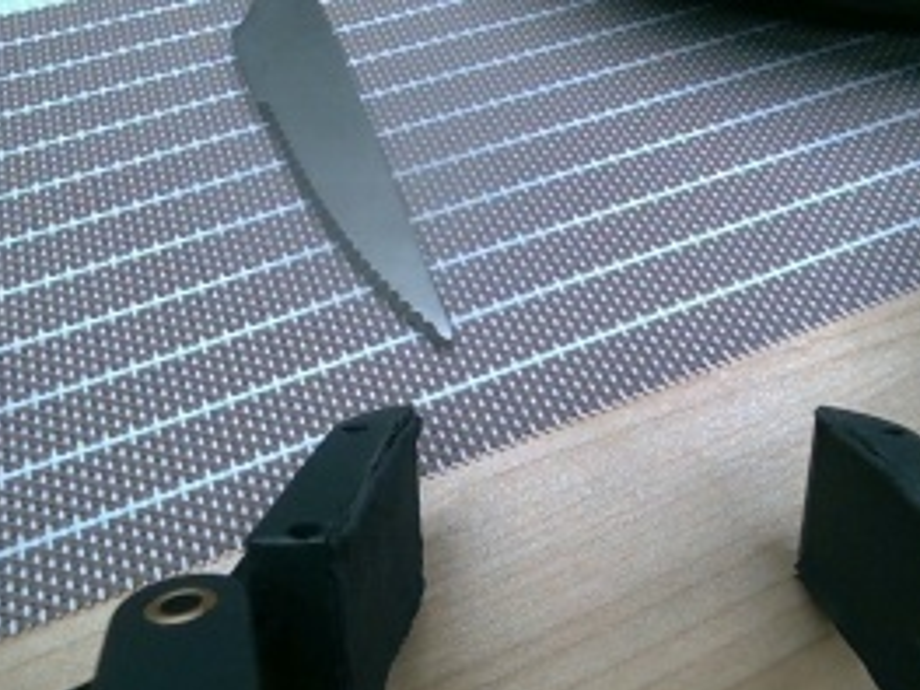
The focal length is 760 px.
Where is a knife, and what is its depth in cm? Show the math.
Pixel: (337, 159)
Endpoints: (306, 194), (383, 158)
Size in the image = sqrt((383 - 306)^2 + (194 - 158)^2) = 85 px
Physical size ≈ 1.6 cm
Distance from the camera = focal length * physical size / size in the image = 760 * 1.6 / 85 = 14.3 cm
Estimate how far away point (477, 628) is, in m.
0.102
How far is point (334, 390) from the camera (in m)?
0.122
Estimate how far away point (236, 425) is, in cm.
11.8
